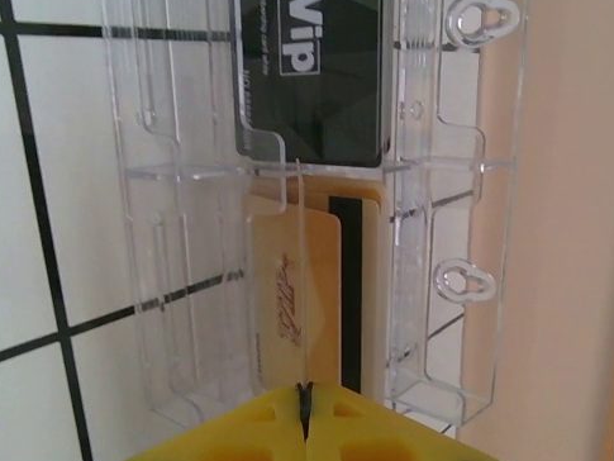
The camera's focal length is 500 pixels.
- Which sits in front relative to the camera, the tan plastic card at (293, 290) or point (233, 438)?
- Point (233, 438), I think.
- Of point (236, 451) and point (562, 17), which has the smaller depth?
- Closer: point (236, 451)
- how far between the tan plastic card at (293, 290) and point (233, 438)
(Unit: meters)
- The distance is about 0.106 m.
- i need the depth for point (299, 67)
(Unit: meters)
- Roughly 0.160 m.
